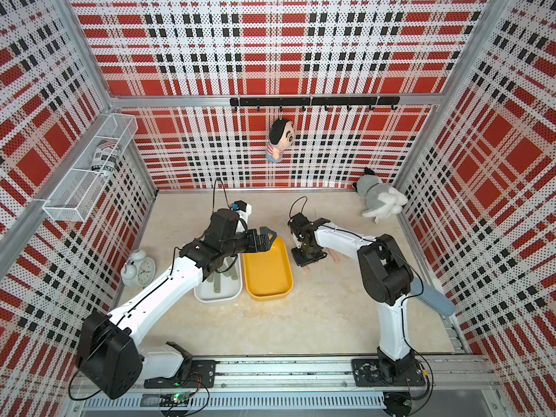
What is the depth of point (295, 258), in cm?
88.9
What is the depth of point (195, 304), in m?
0.88
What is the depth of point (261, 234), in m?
0.70
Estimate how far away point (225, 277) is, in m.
0.95
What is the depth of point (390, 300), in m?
0.55
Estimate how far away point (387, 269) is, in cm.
56.8
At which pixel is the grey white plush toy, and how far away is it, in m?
(383, 201), 1.041 m
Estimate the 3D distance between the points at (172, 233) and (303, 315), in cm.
63.8
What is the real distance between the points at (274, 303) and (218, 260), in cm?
38.9
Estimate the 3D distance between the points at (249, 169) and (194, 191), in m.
0.31
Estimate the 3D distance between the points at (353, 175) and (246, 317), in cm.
81.8
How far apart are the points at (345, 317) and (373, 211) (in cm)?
44.8
